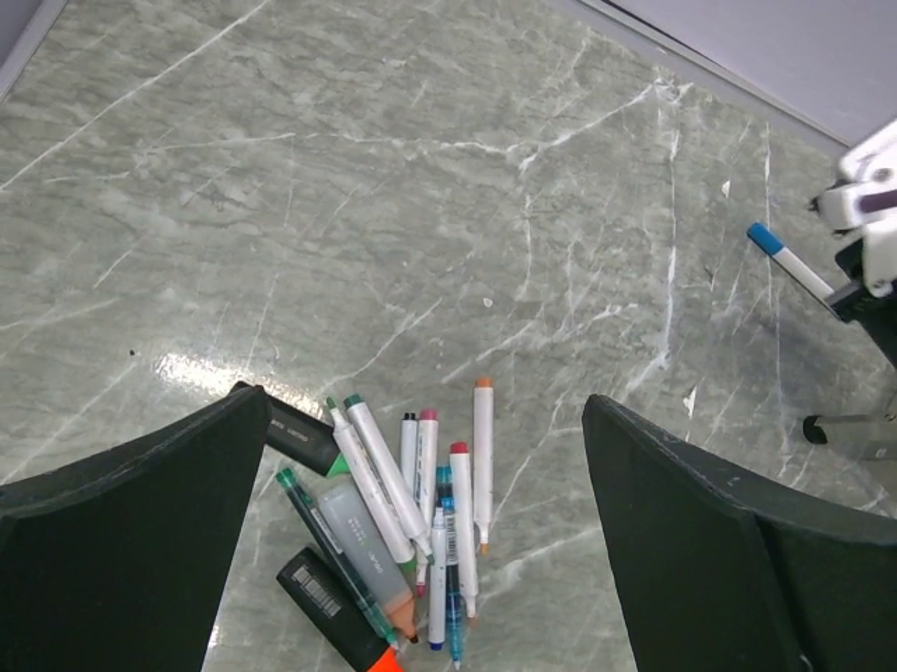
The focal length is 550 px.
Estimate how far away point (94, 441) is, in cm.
30.4
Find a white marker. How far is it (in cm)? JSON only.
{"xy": [415, 528], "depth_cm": 32.2}
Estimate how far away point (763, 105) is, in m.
0.525
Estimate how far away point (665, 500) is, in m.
0.094
